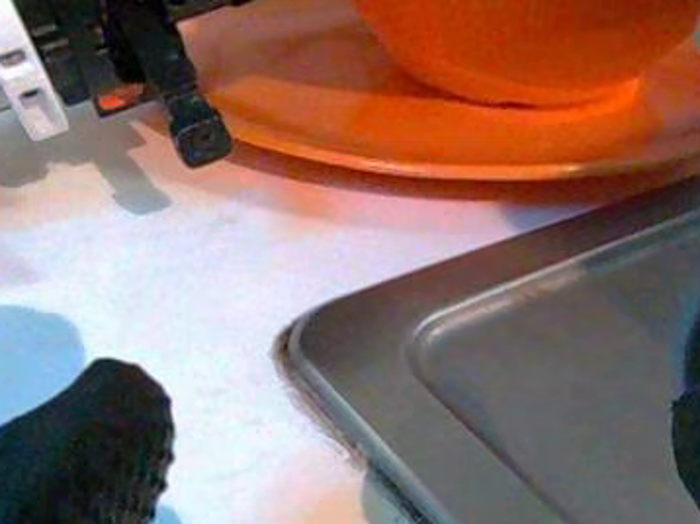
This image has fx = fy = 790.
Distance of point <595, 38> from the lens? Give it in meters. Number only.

0.236

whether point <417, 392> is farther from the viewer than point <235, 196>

No

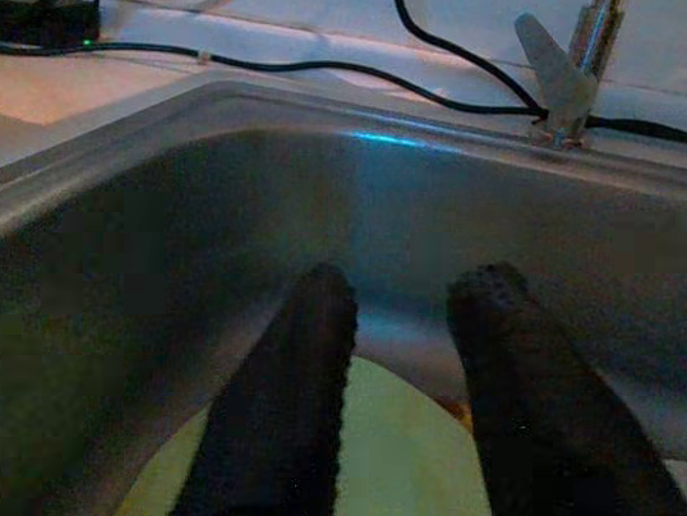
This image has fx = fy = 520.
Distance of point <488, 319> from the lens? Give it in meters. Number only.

0.080

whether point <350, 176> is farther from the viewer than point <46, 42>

No

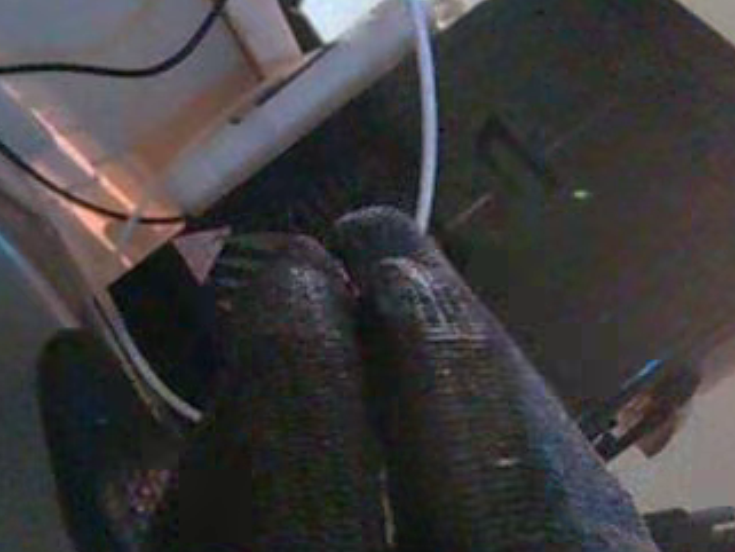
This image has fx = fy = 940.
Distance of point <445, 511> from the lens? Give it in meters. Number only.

0.063

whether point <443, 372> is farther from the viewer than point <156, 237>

No

